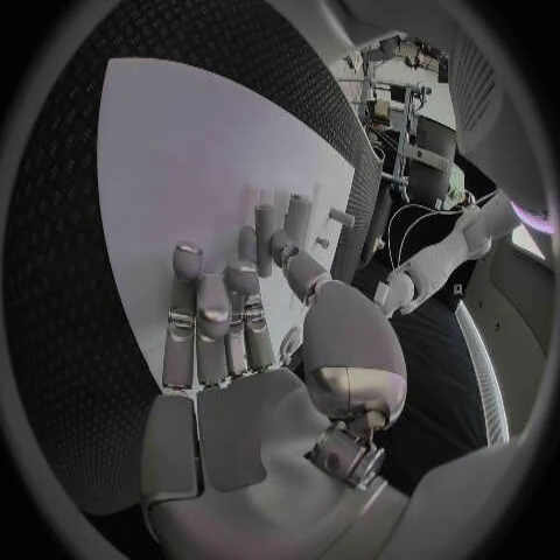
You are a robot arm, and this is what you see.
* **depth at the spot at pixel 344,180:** 26 centimetres
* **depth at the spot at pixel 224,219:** 12 centimetres
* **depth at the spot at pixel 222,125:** 9 centimetres
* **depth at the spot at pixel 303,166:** 17 centimetres
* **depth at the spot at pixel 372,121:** 83 centimetres
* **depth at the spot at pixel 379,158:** 43 centimetres
